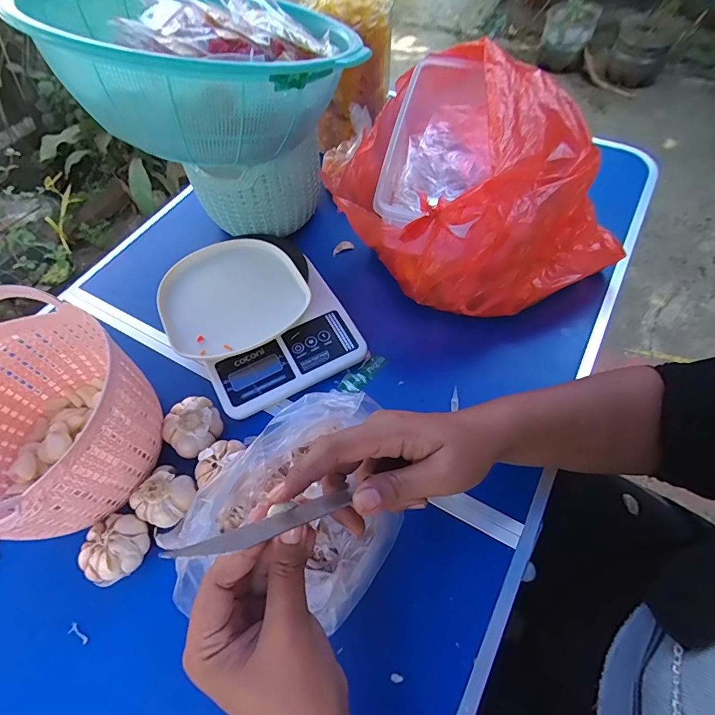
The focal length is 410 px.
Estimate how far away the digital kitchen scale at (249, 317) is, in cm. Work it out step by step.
Edge pixels: (178, 355), (325, 281)
Real span ≈ 17.8 cm
Span in the image = √((325 - 178)² + (355 - 281)²) = 165 px
Distance = focal length · real span / span in the image = 410 · 17.8 / 165 = 44.2 cm
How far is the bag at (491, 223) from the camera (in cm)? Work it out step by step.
Edge pixels: (411, 69), (532, 305)
Real span ≈ 29.5 cm
Span in the image = √((532 - 411)² + (305 - 69)²) = 265 px
Distance = focal length · real span / span in the image = 410 · 29.5 / 265 = 45.6 cm
